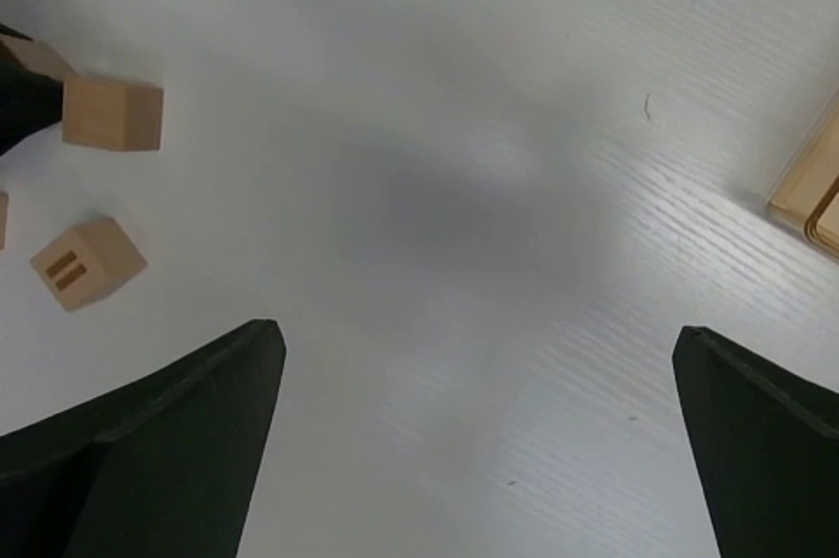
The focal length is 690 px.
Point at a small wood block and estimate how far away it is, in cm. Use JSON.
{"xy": [91, 260], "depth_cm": 31.1}
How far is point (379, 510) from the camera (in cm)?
34.8
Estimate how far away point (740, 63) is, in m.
0.296
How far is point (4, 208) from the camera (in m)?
0.340
